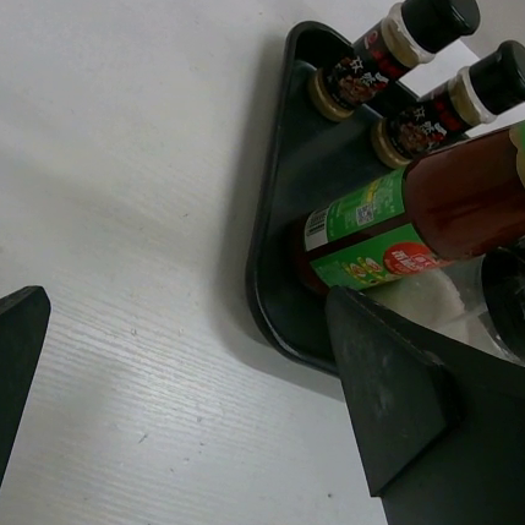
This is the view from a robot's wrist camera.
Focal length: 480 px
The black tray at (320, 158) is how far from the camera? Tell me briefly.
About 323 mm from the camera.
Would you need to slide right to line up with the short dark brown black-capped bottle at (438, 14)?
Yep
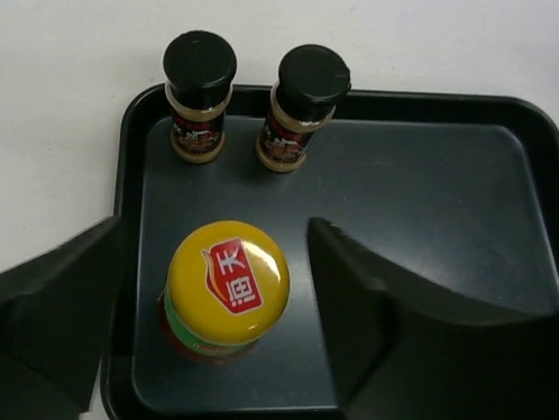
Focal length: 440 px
The short dark brown black-capped bottle at (308, 91) is how far from the camera? Tell me briefly.
About 240 mm from the camera.
Would you need to slide right to line up with the short dark brown black-capped bottle at (308, 91)?
Yep
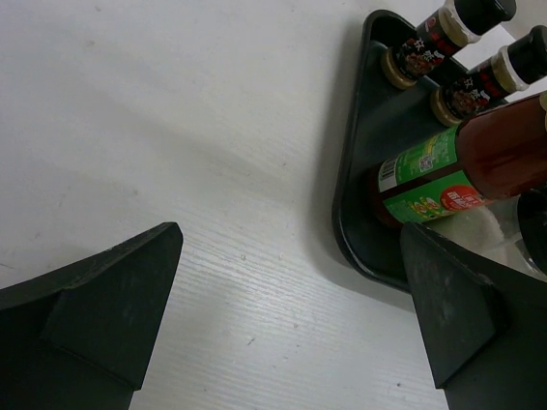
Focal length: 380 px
The black tray at (390, 120) is how far from the camera? Tell me briefly.
About 322 mm from the camera.
Would you need to slide right to line up with the black tray at (390, 120)?
Yep
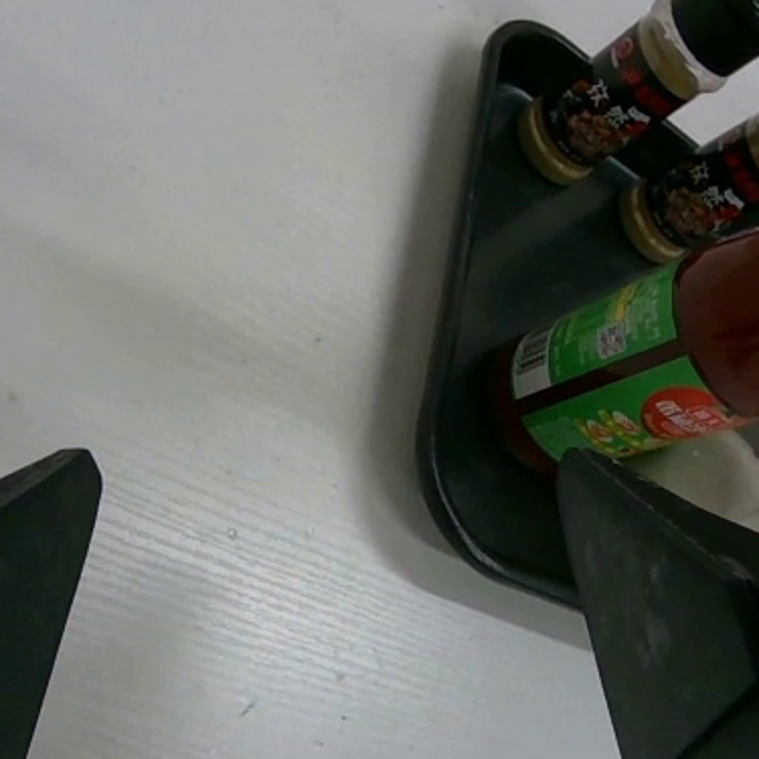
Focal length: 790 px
The short dark brown black-capped bottle at (735, 13) is how far from the camera? Tell me briefly.
About 264 mm from the camera.
Would you need to slide right to line up with the black tray at (537, 247)?
Yep
